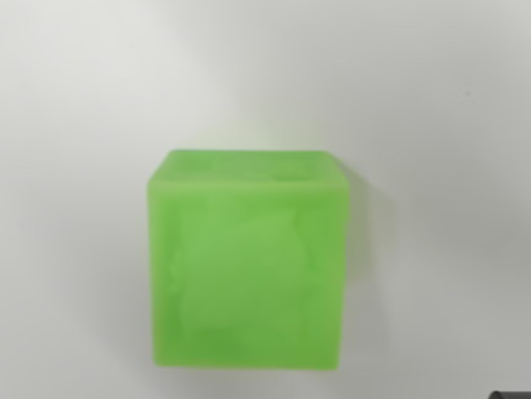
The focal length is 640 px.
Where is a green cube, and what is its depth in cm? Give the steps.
Location: (248, 225)
Opposite edges: (151, 259), (344, 259)
Size in the image = 344 − 151 = 193 px
Real size ≈ 5.3 cm
Distance = focal length × real size / size in the image = 640 × 5.3 / 193 = 17.6 cm
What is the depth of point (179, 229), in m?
0.17
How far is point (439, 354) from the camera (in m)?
0.24
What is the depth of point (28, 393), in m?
0.24
